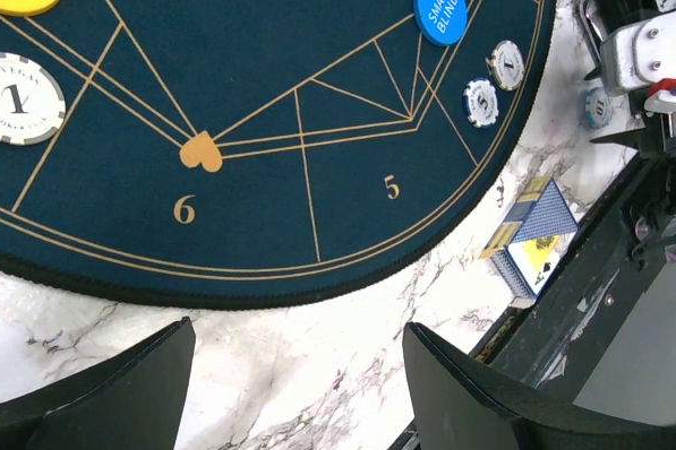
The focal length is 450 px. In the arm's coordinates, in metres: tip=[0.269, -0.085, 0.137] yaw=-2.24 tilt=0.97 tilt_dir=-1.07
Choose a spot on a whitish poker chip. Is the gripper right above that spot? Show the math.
Whitish poker chip: at (10, 96)
Where the gripper would land: (201, 307)
Offset right in the picture ≈ -0.089 m
Offset up in the picture ≈ 0.100 m
Picture right, in the arm's axes = (cos(yaw), sin(yaw)) = (cos(-2.24), sin(-2.24)) = (-0.620, -0.784)
Picture up, in the arm's axes = (-sin(yaw), cos(yaw)) = (0.784, -0.620)
Move = offset right × picture right + offset up × picture up = -0.089 × (-0.620, -0.784) + 0.100 × (0.784, -0.620) = (0.134, 0.008) m
New position = tip + move = (0.269, -0.085) + (0.134, 0.008) = (0.403, -0.077) m
Length of the move = √(0.134² + 0.008²) = 0.134 m
Lined up (within 0.02 m)? 0.134 ≥ 0.02, so no
